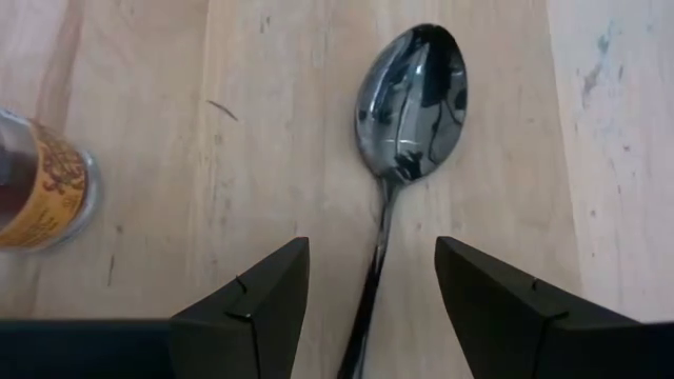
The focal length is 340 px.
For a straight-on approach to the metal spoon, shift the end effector one centimetre to the right and five centimetres up.
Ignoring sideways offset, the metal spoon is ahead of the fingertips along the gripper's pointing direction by two centimetres.
